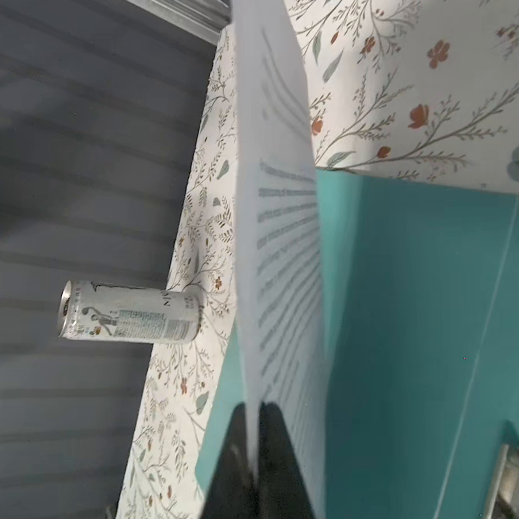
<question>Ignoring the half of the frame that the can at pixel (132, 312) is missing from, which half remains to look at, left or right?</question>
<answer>left</answer>
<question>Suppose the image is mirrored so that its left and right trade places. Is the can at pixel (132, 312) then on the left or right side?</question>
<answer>right</answer>
